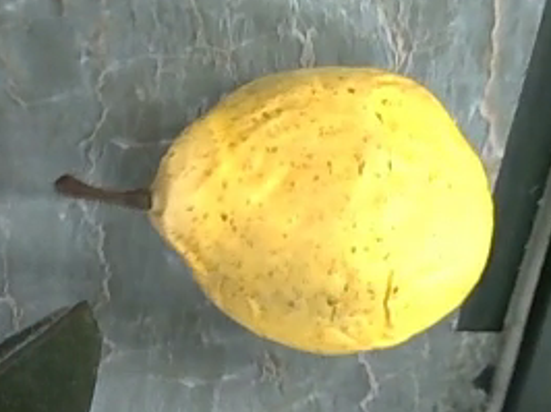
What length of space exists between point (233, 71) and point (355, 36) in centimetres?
3.8

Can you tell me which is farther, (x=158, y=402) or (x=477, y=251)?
(x=158, y=402)

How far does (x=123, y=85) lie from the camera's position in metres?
0.221

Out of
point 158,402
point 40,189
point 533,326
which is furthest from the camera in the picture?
point 533,326

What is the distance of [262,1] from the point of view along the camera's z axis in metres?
0.225

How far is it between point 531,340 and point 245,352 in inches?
4.23

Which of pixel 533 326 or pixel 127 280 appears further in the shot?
pixel 533 326

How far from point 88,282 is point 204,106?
6.0cm

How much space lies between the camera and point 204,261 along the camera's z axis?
7.29 inches

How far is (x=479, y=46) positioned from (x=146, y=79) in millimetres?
102

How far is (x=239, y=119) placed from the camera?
18.4 cm

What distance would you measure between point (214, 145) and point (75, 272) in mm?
74

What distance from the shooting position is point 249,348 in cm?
25.5

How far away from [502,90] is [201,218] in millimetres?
123

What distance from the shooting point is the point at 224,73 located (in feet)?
0.748

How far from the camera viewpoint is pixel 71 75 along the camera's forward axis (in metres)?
0.217

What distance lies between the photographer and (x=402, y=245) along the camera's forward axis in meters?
0.181

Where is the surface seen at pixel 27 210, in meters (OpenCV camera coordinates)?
(-0.066, 0.001, 0.223)

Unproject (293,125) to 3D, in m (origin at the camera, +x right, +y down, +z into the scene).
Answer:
(0.004, -0.018, 0.181)

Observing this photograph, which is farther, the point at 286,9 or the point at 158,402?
the point at 158,402

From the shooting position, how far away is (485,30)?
9.74 inches

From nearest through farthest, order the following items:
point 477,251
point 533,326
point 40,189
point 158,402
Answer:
point 477,251 → point 40,189 → point 158,402 → point 533,326

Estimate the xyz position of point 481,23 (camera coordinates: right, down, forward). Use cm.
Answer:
(6.4, -5.6, 24.6)
